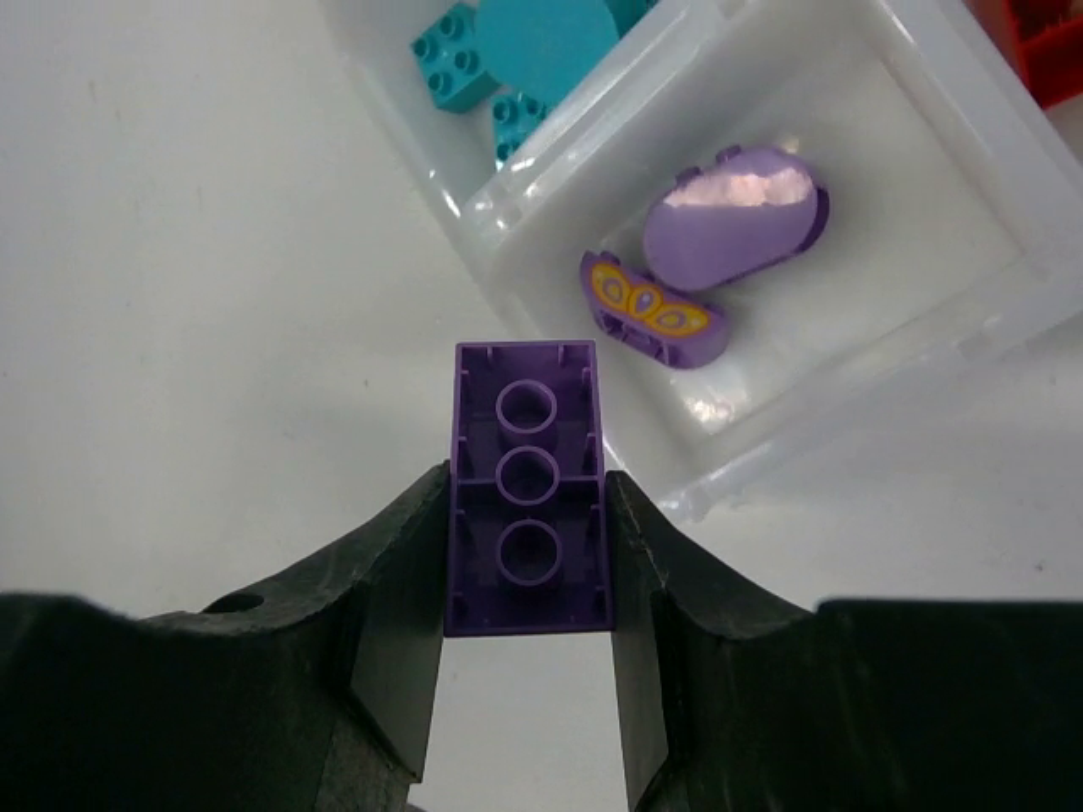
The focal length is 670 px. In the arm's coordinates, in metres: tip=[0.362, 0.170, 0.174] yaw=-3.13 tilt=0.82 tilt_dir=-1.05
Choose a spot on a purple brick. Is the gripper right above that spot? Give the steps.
Purple brick: pixel (528, 415)
Spot straight below the gripper: (530, 485)
Gap right in the image ≈ -0.004 m
Gap up in the image ≈ 0.015 m
Image right, in the arm's axes = (cos(yaw), sin(yaw)) = (cos(-3.13), sin(-3.13)) = (-1.000, -0.012)
Image up, in the arm's axes = (-sin(yaw), cos(yaw)) = (0.012, -1.000)
Move = gap right × image right + gap up × image up = -0.004 × (-1.000, -0.012) + 0.015 × (0.012, -1.000) = (0.004, -0.015) m
New position = tip + move = (0.362, 0.170) + (0.004, -0.015) = (0.366, 0.155) m
Distance to move = √(0.004² + (-0.015)²) = 0.016 m
Lined up (within 0.02 m)? 0.016 < 0.02, so yes
